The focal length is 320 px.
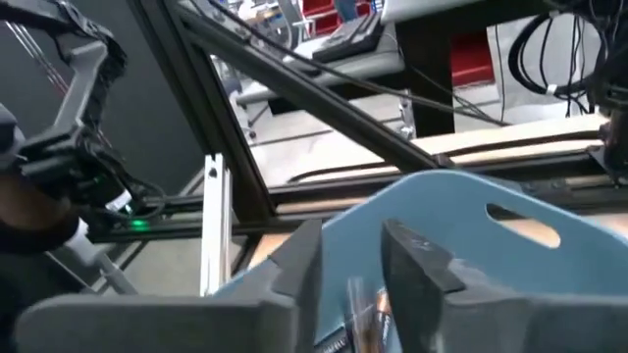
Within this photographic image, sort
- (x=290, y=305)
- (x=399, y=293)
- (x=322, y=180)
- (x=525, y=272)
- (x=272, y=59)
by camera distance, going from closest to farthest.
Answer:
1. (x=290, y=305)
2. (x=399, y=293)
3. (x=525, y=272)
4. (x=272, y=59)
5. (x=322, y=180)

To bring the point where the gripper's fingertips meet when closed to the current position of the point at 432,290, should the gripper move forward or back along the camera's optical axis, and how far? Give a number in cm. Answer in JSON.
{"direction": "back", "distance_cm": 4.5}

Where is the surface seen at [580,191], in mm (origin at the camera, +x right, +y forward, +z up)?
(212, 256, -11)

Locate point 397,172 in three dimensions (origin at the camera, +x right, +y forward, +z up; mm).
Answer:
(88, 354, 7)

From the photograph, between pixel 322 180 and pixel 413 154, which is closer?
pixel 413 154

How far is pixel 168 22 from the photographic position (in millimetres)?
247

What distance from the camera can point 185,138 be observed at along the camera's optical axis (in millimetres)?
2241

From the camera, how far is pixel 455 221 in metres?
0.232

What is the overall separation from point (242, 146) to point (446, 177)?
0.188m

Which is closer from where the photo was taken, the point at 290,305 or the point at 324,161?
the point at 290,305

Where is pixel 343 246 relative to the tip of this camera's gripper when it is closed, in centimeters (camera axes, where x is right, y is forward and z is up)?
(0.7, 11.2, -2.9)

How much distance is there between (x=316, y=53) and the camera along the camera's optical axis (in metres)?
0.713

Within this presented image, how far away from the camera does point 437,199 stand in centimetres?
23.2

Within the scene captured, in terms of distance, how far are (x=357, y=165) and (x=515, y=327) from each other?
0.364 m

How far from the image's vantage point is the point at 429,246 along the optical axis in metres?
0.081

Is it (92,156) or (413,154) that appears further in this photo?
(92,156)

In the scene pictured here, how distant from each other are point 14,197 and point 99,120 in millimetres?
146

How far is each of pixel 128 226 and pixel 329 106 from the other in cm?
35.1

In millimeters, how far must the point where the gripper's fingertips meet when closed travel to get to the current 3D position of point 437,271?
44

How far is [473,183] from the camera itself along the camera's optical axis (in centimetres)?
21.4

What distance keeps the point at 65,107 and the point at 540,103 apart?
125.3 cm

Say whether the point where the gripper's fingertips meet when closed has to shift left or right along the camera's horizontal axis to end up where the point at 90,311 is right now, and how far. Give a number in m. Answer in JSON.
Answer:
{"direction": "left", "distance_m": 0.036}

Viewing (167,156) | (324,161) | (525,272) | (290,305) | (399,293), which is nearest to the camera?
(290,305)

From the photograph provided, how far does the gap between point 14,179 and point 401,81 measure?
0.593 metres

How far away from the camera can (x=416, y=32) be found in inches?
22.54

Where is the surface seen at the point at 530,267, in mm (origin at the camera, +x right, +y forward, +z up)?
(130, 194, -55)

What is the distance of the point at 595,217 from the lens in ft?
0.828
